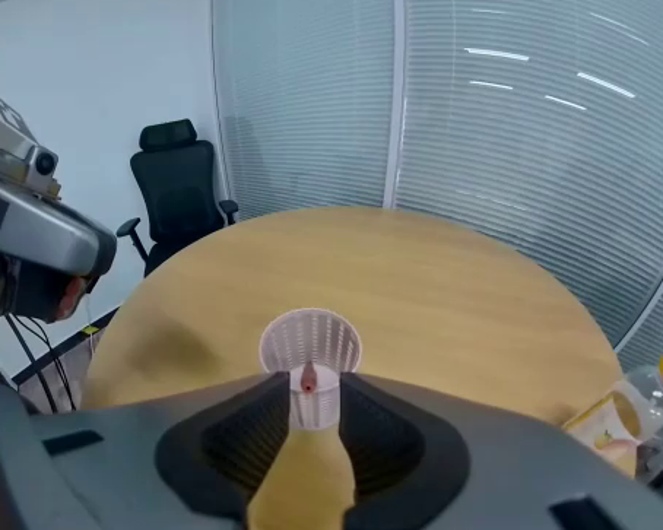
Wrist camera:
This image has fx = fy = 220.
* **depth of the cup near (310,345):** 234 mm.
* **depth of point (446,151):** 639 mm.
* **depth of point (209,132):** 1157 mm.
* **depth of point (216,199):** 1342 mm.
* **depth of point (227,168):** 1254 mm.
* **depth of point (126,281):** 1115 mm.
